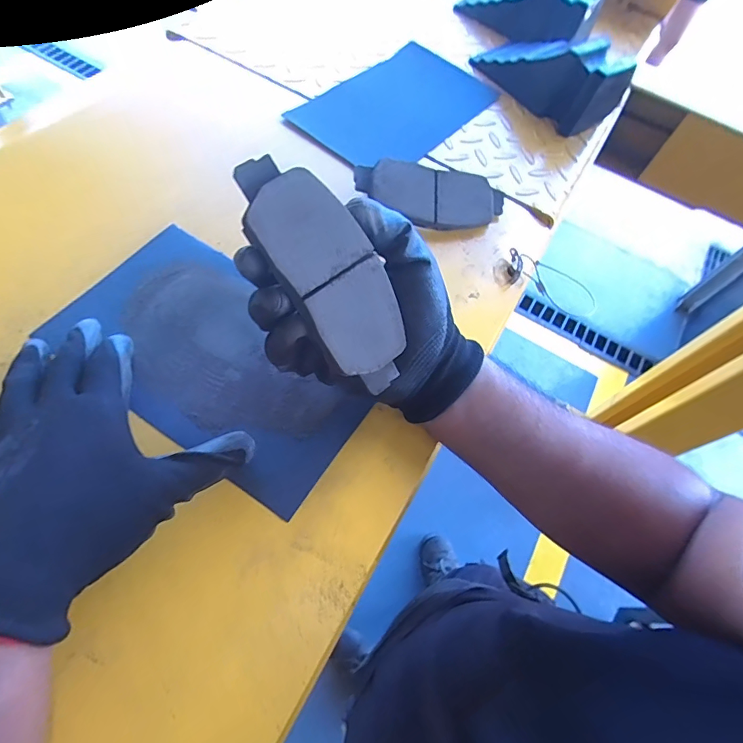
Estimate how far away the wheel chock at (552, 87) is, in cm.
50.7
